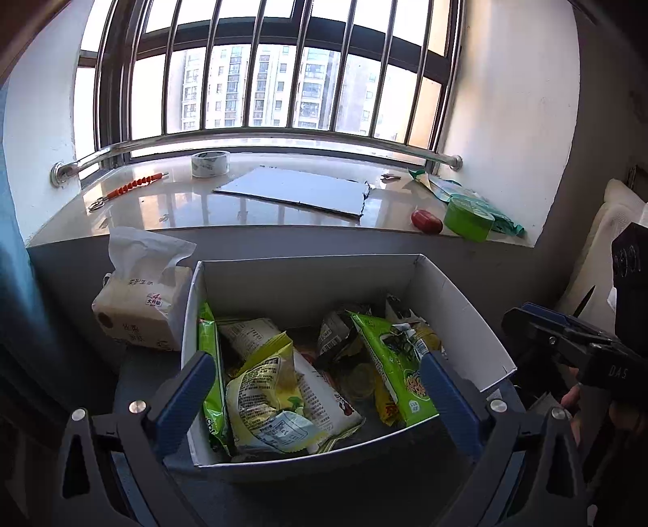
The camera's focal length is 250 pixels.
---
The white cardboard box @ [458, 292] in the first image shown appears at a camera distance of 268 millimetres.
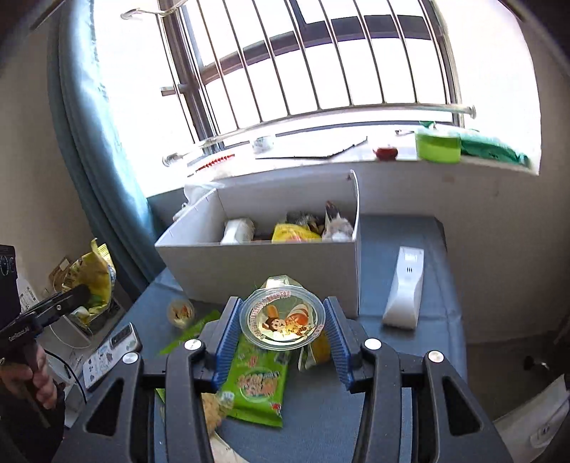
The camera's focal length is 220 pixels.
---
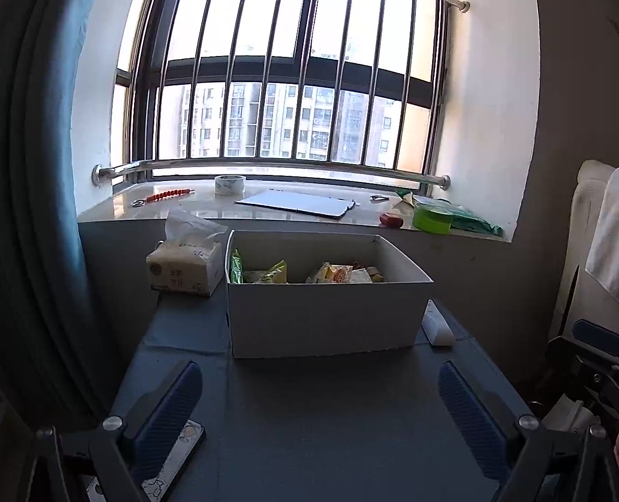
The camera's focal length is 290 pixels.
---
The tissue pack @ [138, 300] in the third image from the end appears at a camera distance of 239 millimetres.
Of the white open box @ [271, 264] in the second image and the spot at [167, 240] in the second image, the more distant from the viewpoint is the spot at [167, 240] in the second image.
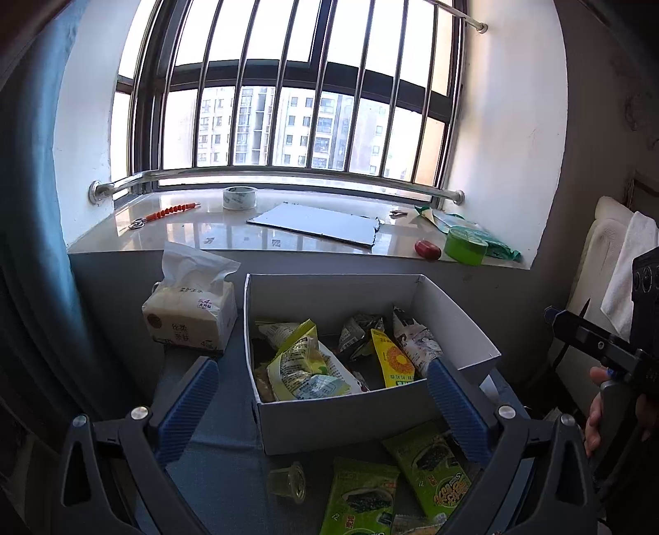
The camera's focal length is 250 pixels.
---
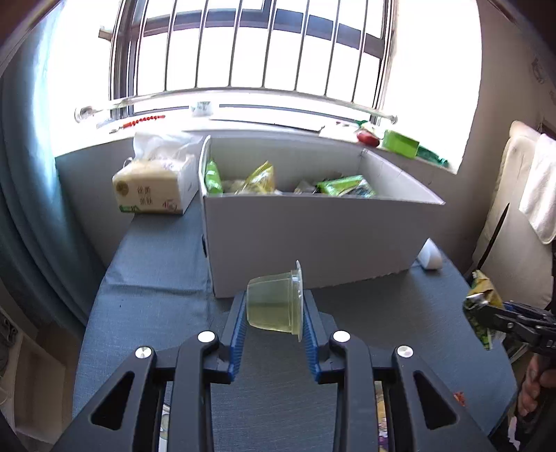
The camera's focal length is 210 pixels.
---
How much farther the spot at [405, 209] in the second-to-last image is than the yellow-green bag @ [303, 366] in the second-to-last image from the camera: 622 millimetres.
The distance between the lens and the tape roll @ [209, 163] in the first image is 482 millimetres.
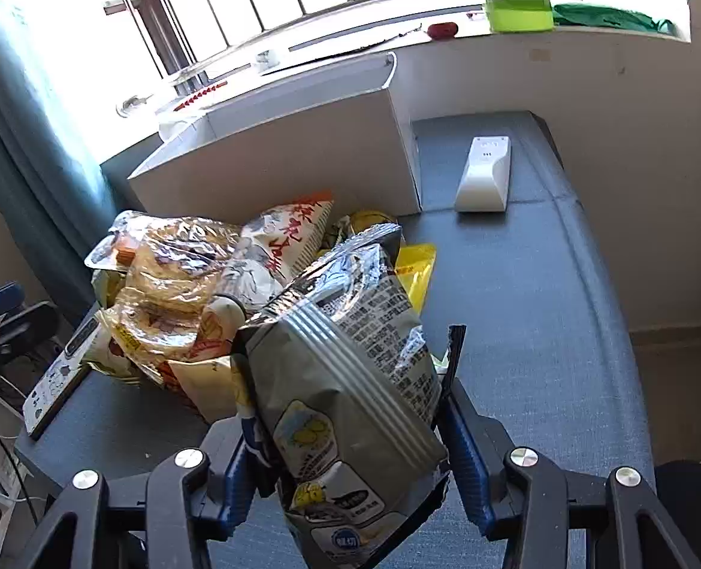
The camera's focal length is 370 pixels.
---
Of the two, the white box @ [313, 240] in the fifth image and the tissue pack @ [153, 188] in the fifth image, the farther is the tissue pack.
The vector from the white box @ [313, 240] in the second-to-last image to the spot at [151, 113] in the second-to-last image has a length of 943 millimetres.
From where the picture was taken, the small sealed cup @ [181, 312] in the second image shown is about 310 millimetres away.
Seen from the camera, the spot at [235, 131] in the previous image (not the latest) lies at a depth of 370 millimetres.
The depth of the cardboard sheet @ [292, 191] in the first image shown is 439 millimetres.
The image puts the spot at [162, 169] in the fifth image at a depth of 283 millimetres.
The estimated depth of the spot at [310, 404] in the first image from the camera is 199 millimetres.
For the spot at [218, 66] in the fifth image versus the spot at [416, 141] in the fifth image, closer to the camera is the spot at [416, 141] in the fifth image.
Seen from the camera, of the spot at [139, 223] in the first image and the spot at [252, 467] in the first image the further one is the spot at [139, 223] in the first image.
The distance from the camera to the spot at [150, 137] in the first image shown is 525 millimetres.
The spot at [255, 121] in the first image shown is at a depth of 595 millimetres.
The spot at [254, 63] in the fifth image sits 594 millimetres from the camera.
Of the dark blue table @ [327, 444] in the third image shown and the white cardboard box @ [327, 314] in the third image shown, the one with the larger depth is the white cardboard box.
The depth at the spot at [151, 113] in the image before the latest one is 694 millimetres.
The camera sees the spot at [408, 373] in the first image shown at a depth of 228 millimetres.
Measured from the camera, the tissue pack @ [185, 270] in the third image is 494 millimetres away.
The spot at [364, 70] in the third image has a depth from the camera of 894 millimetres.
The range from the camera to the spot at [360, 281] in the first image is 319 millimetres.
